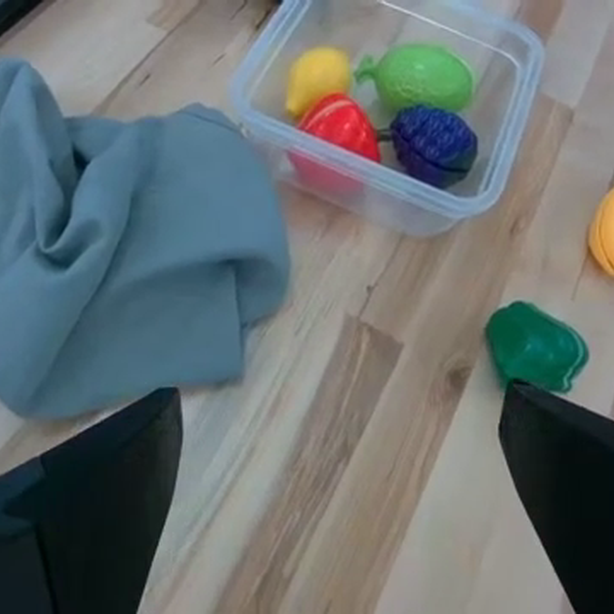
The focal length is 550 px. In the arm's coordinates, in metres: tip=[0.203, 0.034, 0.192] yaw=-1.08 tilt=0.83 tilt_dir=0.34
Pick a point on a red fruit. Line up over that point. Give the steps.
Red fruit: pixel (336, 121)
Spot straight below the gripper: (245, 523)
Gap right in the image: about 0.041 m
Gap up in the image: about 0.226 m
Image right, in the arm's axes = (cos(yaw), sin(yaw)) = (cos(-1.08), sin(-1.08)) = (0.471, -0.882)
Image up, in the arm's axes = (-sin(yaw), cos(yaw)) = (0.882, 0.471)
Move = gap right * image right + gap up * image up = 0.041 * (0.471, -0.882) + 0.226 * (0.882, 0.471) = (0.219, 0.070) m
Target = tip + move = (0.203, 0.034) + (0.219, 0.070) = (0.422, 0.104) m
Distance to move = sqrt(0.219^2 + 0.070^2) = 0.230 m
Lined up already (within 0.02 m)? 0.230 >= 0.02, so no
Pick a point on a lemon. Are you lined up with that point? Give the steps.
Lemon: pixel (318, 74)
Spot straight below the gripper: (245, 523)
Gap right in the image: about 0.033 m
Gap up in the image: about 0.277 m
Image right, in the arm's axes = (cos(yaw), sin(yaw)) = (cos(-1.08), sin(-1.08)) = (0.471, -0.882)
Image up, in the arm's axes = (-sin(yaw), cos(yaw)) = (0.882, 0.471)
Move = gap right * image right + gap up * image up = 0.033 * (0.471, -0.882) + 0.277 * (0.882, 0.471) = (0.260, 0.101) m
Target = tip + move = (0.203, 0.034) + (0.260, 0.101) = (0.463, 0.135) m
Distance to move = sqrt(0.260^2 + 0.101^2) = 0.279 m
Lined up (within 0.02 m)? 0.279 >= 0.02, so no
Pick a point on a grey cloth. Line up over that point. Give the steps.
Grey cloth: pixel (116, 246)
Spot straight below the gripper: (245, 523)
Gap right in the image: about -0.077 m
Gap up in the image: about 0.130 m
Image right, in the arm's axes = (cos(yaw), sin(yaw)) = (cos(-1.08), sin(-1.08)) = (0.471, -0.882)
Image up, in the arm's axes = (-sin(yaw), cos(yaw)) = (0.882, 0.471)
Move = gap right * image right + gap up * image up = -0.077 * (0.471, -0.882) + 0.130 * (0.882, 0.471) = (0.078, 0.129) m
Target = tip + move = (0.203, 0.034) + (0.078, 0.129) = (0.281, 0.163) m
Distance to move = sqrt(0.078^2 + 0.129^2) = 0.151 m
Lined up already (within 0.02 m)? 0.151 >= 0.02, so no
